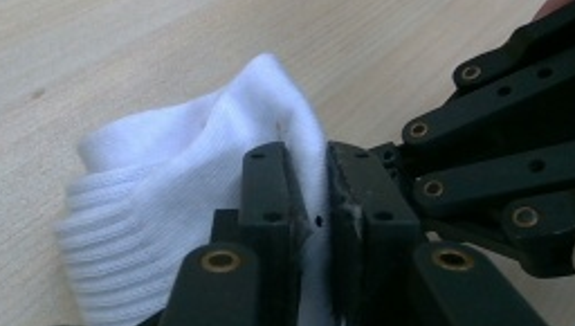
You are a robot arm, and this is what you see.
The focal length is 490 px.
Prompt: Tell me how far into the scene pixel 66,295 sits, measured from the camera. Answer in centimetres.
Response: 12.7

Prompt: what is distance of pixel 546,57 to the camera
Answer in centimetres.
Response: 13.2

Prompt: I need the actual distance from pixel 468,232 to pixel 546,268, not the on-screen one. Answer in centimetres.
Response: 1.8

Prompt: Which is more close to camera, pixel 468,232 or pixel 189,127?
Response: pixel 189,127

